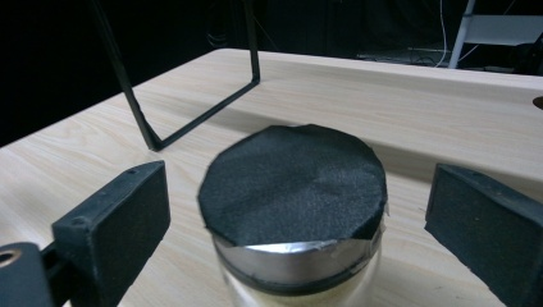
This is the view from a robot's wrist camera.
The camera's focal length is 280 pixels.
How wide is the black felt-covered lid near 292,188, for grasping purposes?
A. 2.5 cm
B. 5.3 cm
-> B
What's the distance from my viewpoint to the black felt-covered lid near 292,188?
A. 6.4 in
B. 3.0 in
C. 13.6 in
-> B
